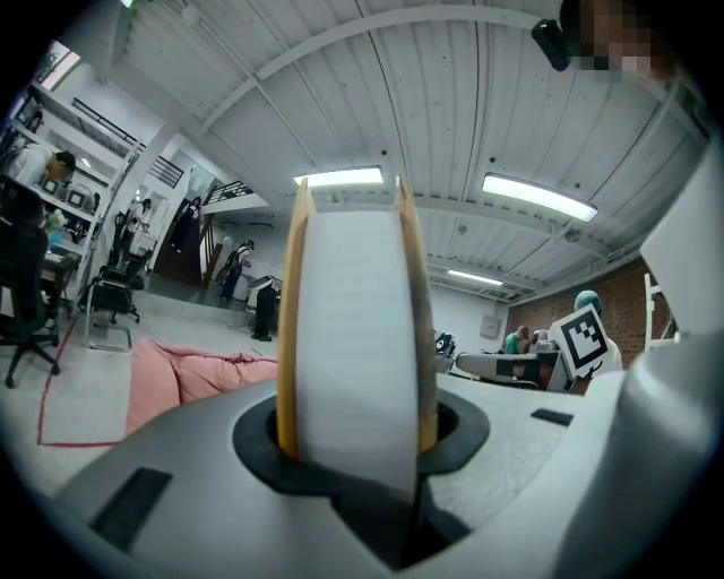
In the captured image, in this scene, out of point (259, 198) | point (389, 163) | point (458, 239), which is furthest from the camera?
point (259, 198)

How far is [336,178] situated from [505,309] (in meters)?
5.60

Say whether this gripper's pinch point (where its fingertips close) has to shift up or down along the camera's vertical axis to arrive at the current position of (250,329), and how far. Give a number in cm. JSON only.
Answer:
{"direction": "down", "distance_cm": 82.8}

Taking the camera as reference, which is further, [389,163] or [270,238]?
[270,238]

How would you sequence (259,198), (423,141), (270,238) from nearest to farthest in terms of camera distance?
(423,141) → (259,198) → (270,238)

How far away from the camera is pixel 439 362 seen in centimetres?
214.6

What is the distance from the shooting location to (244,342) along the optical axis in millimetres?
2429

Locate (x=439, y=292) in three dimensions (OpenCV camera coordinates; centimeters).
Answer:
(246.4, 19.4, 488.8)

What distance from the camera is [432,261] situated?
3.81 metres

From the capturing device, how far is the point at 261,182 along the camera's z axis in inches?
102.11

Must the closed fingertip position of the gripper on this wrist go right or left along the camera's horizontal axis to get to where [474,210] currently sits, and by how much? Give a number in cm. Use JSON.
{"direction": "right", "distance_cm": 148.5}

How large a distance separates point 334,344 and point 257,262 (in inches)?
187.80

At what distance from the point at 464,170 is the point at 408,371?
7.274 ft

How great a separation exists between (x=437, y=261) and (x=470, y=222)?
1591 mm

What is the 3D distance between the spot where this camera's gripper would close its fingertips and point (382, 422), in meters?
0.05

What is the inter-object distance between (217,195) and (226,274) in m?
2.64

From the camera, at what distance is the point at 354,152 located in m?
1.72

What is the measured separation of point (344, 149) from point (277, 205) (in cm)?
196.5

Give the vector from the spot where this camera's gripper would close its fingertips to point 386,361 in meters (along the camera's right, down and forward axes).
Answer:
(0.004, -0.022, -0.043)

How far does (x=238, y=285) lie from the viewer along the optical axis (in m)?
3.77

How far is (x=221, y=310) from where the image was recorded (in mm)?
2686

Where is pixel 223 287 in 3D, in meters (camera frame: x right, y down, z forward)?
(-3.254, 0.046, 3.526)

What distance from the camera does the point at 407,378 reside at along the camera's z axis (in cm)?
6.4

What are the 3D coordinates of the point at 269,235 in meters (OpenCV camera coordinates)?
(-2.296, -1.310, 4.089)

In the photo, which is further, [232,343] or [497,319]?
[497,319]

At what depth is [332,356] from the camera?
0.223ft
